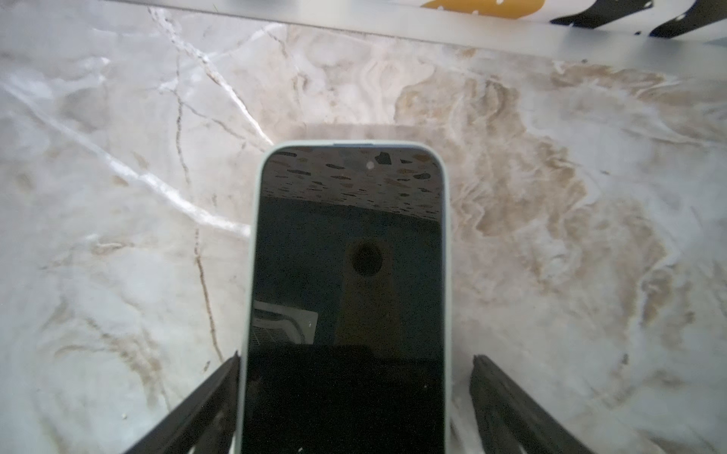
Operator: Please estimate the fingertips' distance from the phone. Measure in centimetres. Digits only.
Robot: 0.7
